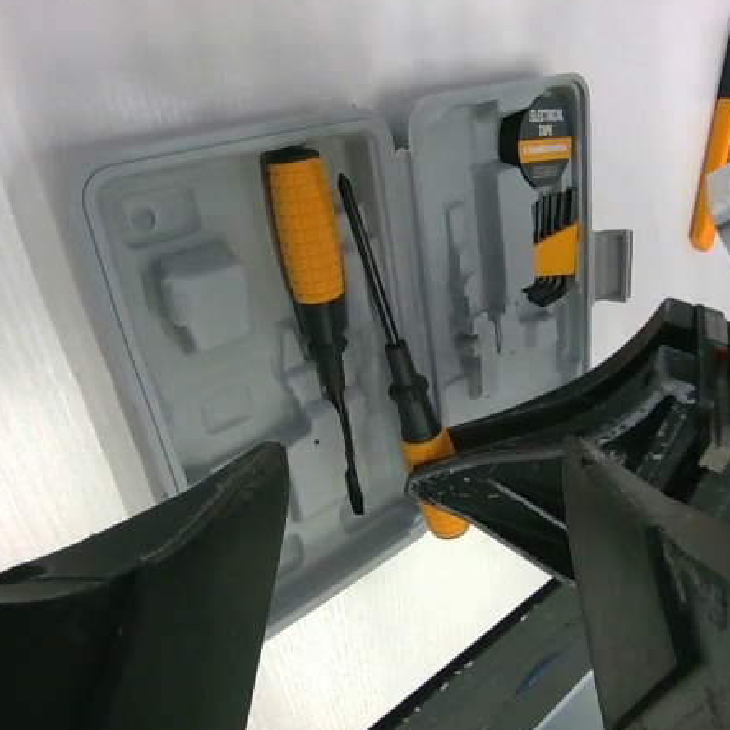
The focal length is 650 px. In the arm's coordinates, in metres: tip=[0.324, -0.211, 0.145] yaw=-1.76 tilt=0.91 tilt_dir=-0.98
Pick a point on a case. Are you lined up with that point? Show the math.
Case: pixel (198, 291)
Where the gripper would land if lowered straight down: (197, 353)
Gap right in the image ≈ -0.002 m
Gap up in the image ≈ 0.024 m
Image right, in the arm's axes = (cos(yaw), sin(yaw)) = (cos(-1.76), sin(-1.76)) = (-0.188, -0.982)
Image up, in the arm's axes = (-sin(yaw), cos(yaw)) = (0.982, -0.188)
Move = gap right × image right + gap up × image up = -0.002 × (-0.188, -0.982) + 0.024 × (0.982, -0.188) = (0.024, -0.003) m
New position = tip + move = (0.324, -0.211) + (0.024, -0.003) = (0.348, -0.214) m
Length of the move = √(0.024² + (-0.003)²) = 0.024 m
Lined up (within 0.02 m)? 0.024 ≥ 0.02, so no
